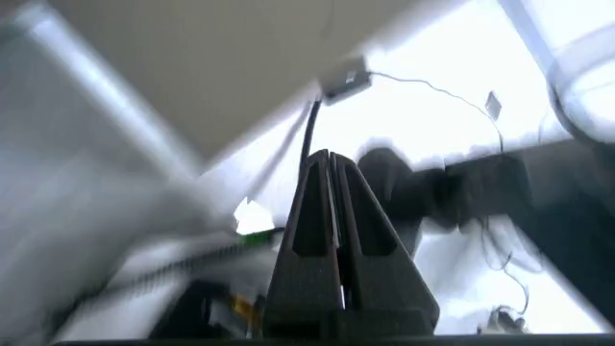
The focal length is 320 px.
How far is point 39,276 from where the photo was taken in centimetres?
50.4

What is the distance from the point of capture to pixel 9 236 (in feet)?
1.719

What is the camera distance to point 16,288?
19.35 inches

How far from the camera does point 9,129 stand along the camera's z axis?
54.9 cm

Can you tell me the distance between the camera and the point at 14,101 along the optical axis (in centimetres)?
55.9

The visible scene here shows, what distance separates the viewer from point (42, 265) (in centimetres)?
51.3

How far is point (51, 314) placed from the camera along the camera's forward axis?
48.6 centimetres
